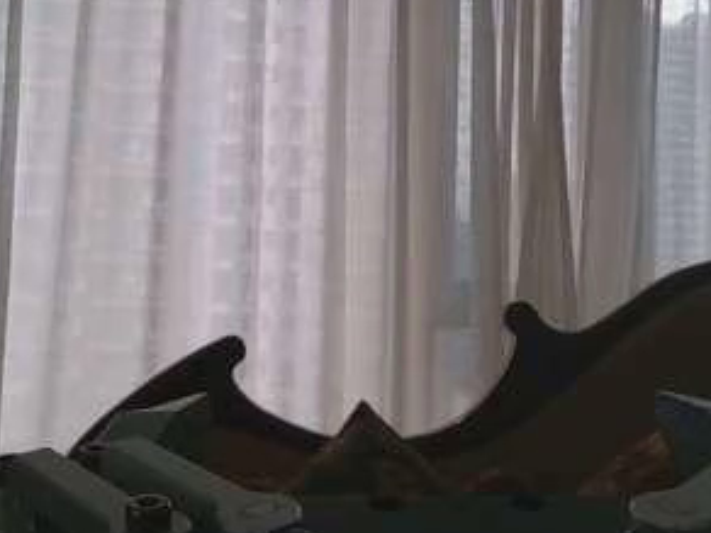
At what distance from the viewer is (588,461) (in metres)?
1.732

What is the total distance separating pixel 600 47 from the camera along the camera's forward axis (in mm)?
2502

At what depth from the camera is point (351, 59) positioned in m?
2.385

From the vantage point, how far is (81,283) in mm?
2282

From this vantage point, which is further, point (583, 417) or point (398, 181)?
point (398, 181)

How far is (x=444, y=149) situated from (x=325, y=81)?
348 mm

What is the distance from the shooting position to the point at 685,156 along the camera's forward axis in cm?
253.8

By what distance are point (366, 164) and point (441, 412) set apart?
64.4 centimetres

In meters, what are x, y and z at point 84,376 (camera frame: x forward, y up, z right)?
(2.282, -0.253, -0.634)

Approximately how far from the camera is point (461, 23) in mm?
2429

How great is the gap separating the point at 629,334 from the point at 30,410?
4.466 feet

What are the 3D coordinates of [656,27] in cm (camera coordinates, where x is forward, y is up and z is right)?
(253.0, 64.9, 81.7)

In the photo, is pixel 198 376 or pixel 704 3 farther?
pixel 704 3

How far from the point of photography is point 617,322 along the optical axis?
1864 millimetres

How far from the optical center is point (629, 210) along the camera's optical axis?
8.238ft

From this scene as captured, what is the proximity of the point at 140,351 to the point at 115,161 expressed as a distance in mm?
456

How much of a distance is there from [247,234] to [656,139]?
3.666 ft

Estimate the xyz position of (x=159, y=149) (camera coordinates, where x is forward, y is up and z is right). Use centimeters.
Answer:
(231.1, 28.5, -47.2)

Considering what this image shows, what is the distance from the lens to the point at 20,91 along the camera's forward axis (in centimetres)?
226.5

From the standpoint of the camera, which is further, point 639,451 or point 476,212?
point 476,212

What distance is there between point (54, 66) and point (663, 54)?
62.19 inches
